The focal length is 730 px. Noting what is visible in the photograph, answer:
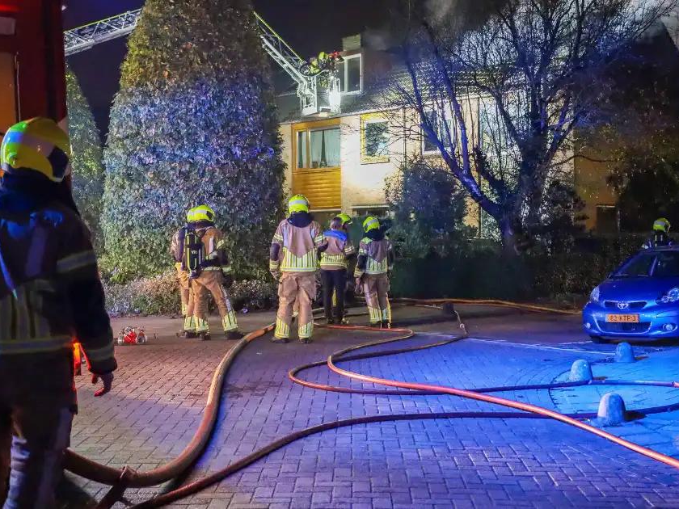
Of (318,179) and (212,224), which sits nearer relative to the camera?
(212,224)

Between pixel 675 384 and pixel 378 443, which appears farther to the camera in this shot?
pixel 675 384

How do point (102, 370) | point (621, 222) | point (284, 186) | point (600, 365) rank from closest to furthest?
point (102, 370) < point (600, 365) < point (284, 186) < point (621, 222)

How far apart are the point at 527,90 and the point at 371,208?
973 cm

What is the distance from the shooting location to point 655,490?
4350 mm

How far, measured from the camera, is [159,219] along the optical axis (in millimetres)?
14685

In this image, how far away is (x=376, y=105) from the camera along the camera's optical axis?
1854 centimetres

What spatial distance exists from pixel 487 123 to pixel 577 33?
2.92 metres

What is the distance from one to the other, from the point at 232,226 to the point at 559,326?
21.8 ft

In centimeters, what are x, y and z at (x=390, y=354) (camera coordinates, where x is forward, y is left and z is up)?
(948, -68, -131)

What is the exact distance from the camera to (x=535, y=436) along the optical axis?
557 centimetres

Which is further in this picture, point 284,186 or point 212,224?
point 284,186

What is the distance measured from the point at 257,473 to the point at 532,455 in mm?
1929

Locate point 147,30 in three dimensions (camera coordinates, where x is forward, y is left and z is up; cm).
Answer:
(1453, 377, 442)

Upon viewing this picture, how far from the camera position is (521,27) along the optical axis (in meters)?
15.5

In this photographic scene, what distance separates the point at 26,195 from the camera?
308cm

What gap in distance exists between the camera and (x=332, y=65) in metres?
25.9

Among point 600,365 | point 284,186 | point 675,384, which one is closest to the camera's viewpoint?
point 675,384

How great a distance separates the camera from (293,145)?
89.9ft

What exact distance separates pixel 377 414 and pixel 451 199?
1196cm

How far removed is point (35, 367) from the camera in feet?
9.83

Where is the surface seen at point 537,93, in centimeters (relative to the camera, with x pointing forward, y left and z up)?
(1574, -435, 355)

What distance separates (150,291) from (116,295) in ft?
2.79
